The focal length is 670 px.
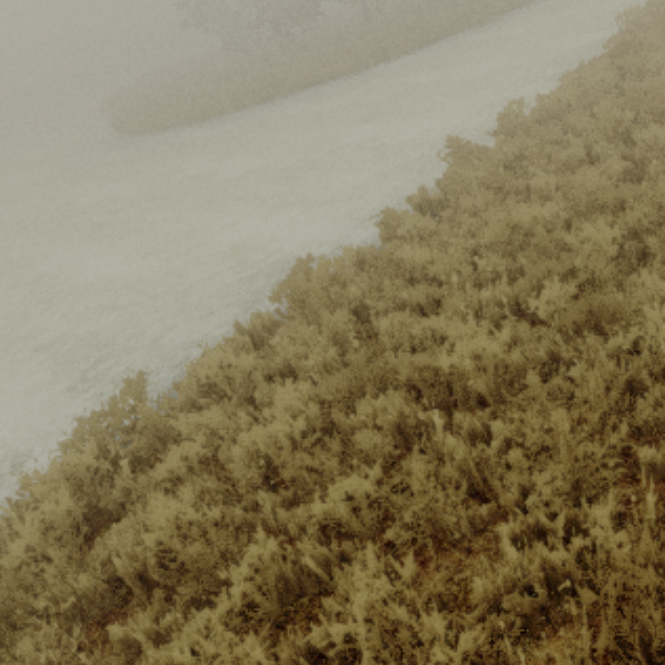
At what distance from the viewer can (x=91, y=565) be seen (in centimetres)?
545

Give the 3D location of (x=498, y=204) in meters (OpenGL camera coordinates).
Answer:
(2.19, 1.70, -8.47)

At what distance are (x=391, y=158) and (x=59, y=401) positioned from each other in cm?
788

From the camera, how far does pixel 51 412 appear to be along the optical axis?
969 cm

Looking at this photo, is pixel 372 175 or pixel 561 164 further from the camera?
pixel 372 175

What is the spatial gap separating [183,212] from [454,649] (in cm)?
1424

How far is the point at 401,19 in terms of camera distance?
33.4m

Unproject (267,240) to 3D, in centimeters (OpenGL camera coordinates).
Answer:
(-111, 177, -1262)

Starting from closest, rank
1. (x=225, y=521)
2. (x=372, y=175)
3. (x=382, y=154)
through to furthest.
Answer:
(x=225, y=521) → (x=372, y=175) → (x=382, y=154)

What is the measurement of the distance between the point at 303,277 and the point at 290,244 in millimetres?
3627

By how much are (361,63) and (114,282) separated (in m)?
16.2

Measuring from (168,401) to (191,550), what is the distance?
2595 millimetres

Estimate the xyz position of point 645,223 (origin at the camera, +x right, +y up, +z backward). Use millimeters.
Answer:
(3203, 1108, -6356)

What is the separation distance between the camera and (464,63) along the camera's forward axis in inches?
805

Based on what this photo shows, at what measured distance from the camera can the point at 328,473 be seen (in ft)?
17.1

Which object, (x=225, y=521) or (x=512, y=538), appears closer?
(x=512, y=538)

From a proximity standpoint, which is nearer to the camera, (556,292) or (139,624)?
(139,624)

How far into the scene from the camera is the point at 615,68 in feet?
38.2

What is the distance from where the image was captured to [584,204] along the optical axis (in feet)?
24.4

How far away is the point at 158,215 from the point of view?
17.3 m

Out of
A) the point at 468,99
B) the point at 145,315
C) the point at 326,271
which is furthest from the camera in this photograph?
the point at 468,99

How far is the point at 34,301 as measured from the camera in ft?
48.2
